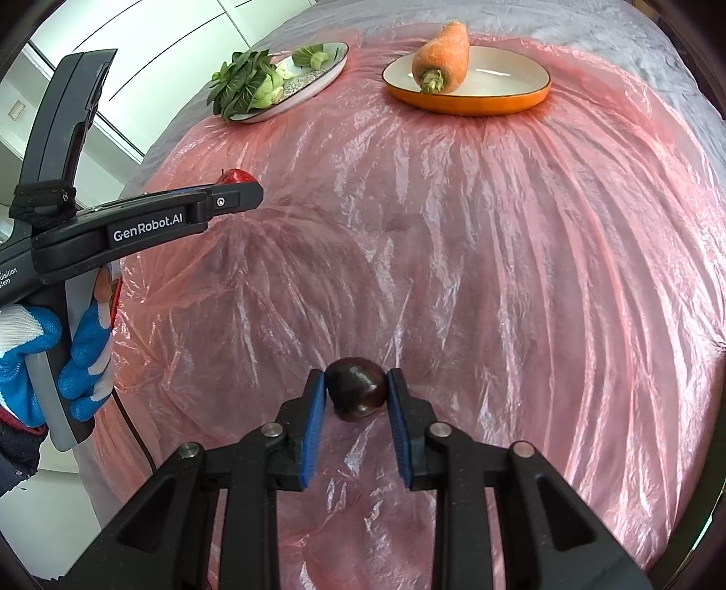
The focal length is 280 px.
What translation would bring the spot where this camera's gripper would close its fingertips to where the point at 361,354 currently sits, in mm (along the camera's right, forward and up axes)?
(2, 8, 12)

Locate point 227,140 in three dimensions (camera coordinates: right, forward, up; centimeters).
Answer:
(-15.5, 27.0, 19.8)

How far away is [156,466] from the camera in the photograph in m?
0.16

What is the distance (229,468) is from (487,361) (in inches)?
4.23

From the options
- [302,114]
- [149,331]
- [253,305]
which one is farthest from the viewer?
[302,114]

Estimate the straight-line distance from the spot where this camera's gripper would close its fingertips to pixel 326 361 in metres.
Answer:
0.02

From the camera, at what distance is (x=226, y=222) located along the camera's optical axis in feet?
0.69

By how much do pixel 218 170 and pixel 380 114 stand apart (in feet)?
0.55

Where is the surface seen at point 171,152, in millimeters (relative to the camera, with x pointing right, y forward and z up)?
(-249, 276, 206)

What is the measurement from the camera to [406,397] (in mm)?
94

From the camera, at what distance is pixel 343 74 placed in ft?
0.86

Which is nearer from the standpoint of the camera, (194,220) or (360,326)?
(194,220)

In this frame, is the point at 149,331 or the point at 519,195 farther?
the point at 149,331

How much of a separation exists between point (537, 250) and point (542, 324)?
0.04 m

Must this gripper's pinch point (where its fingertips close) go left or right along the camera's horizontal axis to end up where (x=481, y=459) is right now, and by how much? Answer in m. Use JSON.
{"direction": "right", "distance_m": 0.035}

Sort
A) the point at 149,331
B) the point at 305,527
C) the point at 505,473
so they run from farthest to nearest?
the point at 149,331 → the point at 305,527 → the point at 505,473

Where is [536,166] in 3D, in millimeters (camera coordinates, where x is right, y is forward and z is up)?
(114, 133, 86)

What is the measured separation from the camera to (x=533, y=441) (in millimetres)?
93

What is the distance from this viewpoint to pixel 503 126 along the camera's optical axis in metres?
0.16

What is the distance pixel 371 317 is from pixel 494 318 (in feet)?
0.20

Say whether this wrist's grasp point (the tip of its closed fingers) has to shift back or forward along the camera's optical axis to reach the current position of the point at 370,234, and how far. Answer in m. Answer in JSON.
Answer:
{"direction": "forward", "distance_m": 0.024}

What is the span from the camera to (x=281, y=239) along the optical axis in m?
0.18

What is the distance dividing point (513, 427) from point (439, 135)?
19.0cm

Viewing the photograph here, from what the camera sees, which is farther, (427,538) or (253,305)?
(253,305)

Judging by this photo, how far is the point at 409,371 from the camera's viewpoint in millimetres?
125

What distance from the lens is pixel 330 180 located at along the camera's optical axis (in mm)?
182

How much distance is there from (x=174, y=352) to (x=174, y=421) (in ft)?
0.18
